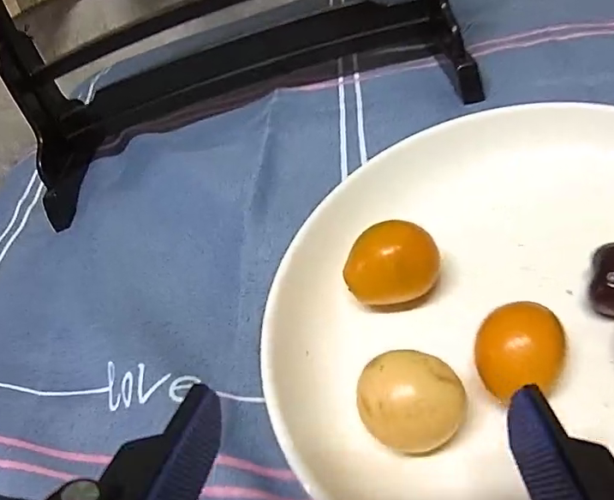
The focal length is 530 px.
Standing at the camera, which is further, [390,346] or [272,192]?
[272,192]

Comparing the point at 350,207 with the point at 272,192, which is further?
the point at 272,192

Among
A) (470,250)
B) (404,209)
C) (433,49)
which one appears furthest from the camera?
(433,49)

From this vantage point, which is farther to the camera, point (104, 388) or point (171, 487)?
point (104, 388)

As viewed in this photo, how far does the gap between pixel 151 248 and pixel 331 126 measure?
152 millimetres

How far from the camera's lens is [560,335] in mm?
169

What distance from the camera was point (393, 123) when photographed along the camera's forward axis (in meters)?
0.355

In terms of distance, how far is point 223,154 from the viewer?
37.5 cm

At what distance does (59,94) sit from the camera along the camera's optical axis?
1.383 ft

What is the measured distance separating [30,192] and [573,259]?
44.0cm

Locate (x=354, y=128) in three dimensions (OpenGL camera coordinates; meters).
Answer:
(0.033, 0.086, -0.363)

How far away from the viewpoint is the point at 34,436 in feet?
0.808

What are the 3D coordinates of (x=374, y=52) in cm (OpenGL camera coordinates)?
(5.7, 17.3, -43.7)

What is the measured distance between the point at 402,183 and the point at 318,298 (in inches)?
3.12

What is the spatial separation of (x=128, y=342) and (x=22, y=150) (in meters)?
1.202

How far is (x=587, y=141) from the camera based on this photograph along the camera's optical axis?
0.250m

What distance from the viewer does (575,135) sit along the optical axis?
0.253 metres

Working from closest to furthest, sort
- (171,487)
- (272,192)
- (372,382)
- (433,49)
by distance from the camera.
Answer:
(171,487), (372,382), (272,192), (433,49)

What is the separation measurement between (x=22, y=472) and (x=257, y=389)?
0.138 m

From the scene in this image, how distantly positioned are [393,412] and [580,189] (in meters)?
0.157

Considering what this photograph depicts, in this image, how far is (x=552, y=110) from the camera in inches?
10.19

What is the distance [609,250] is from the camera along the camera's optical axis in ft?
0.625

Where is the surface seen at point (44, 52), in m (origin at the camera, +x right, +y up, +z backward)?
(-0.626, 0.456, -1.064)
